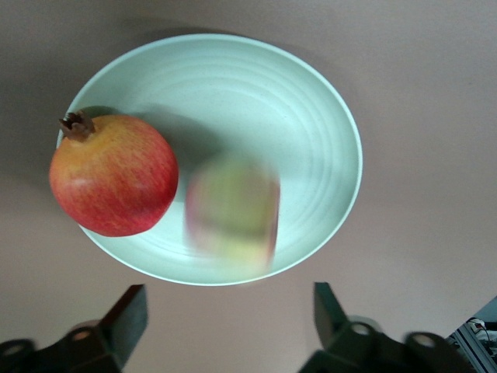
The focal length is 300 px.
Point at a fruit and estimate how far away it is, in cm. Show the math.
Position in the image: (114, 171)
Opposite edges: (101, 234), (126, 115)
Span in the image = √((126 - 101)² + (234 - 115)²) = 122 px
Physical span ≈ 7.8 cm
Distance = focal length × physical span / span in the image = 300 × 7.8 / 122 = 19.2 cm
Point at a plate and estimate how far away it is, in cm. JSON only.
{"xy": [216, 92], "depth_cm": 20.4}
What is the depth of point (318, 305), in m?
0.145
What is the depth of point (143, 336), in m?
0.372
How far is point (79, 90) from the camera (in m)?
0.200
